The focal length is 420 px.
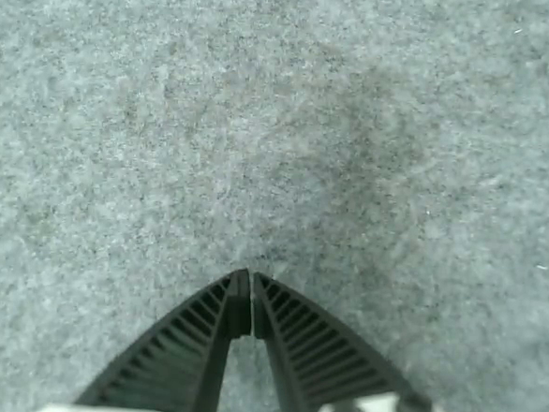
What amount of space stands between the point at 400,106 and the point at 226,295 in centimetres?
11.2

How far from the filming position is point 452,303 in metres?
0.16

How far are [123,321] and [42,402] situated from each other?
0.117 ft

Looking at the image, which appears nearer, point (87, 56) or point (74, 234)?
point (74, 234)

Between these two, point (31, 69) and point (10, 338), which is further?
point (31, 69)

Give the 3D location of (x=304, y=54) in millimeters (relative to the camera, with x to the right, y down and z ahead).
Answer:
(13, -65, 184)

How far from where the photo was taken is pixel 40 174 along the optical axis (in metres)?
0.17

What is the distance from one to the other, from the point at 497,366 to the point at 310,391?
10.2 cm

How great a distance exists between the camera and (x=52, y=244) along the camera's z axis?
157 mm

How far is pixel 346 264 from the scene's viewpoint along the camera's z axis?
0.520 ft

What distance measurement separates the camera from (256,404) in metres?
0.14

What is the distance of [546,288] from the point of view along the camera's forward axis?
0.16 m

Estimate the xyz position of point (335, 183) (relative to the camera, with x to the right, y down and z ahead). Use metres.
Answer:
(0.024, -0.009, 0.167)

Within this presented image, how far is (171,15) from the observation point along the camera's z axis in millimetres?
188

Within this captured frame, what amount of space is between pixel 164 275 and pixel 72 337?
37mm

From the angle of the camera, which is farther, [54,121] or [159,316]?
[54,121]

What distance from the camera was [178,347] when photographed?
0.09 meters

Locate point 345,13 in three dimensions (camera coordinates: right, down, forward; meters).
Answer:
(0.032, -0.086, 0.191)

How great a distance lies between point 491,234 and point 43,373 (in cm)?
17.0

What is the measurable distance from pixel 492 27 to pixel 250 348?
17.3 centimetres

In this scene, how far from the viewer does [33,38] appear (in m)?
0.18
